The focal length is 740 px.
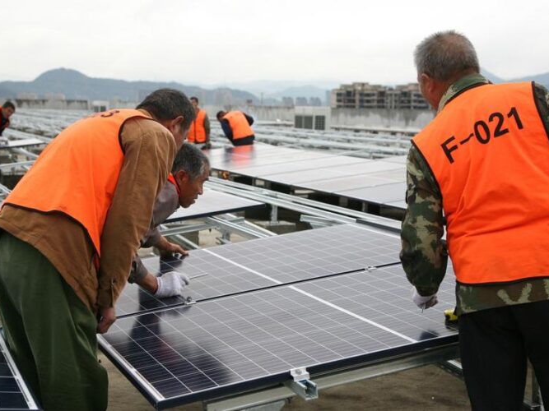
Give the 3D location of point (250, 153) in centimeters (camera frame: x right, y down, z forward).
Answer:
(-44, -95, 1356)

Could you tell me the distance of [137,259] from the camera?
12.6 ft

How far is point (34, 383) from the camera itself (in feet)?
10.6

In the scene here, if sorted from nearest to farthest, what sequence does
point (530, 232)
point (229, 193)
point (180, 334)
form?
point (530, 232), point (180, 334), point (229, 193)

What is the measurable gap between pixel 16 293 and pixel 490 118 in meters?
2.01

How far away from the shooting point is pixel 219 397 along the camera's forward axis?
9.60ft

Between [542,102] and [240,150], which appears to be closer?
[542,102]

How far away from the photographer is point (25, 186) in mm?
3113

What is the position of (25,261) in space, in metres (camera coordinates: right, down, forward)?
(-1.00, 0.23, 3.00)

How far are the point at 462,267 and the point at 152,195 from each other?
129 centimetres

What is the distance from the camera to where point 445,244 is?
10.2ft

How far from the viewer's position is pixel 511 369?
2.88 meters

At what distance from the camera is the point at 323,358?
10.3 ft

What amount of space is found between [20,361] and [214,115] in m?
36.0

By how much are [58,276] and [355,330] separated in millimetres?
1370

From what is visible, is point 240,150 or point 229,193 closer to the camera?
point 229,193

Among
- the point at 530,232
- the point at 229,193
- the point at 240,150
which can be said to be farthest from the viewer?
the point at 240,150

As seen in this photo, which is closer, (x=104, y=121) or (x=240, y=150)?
(x=104, y=121)

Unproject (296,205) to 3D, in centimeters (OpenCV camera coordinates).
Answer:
(23, 0, 763)

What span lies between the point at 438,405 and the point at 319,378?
7.35 feet

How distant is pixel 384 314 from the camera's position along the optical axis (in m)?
3.70

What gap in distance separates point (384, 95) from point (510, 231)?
51.4 m

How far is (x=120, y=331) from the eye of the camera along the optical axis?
11.7ft
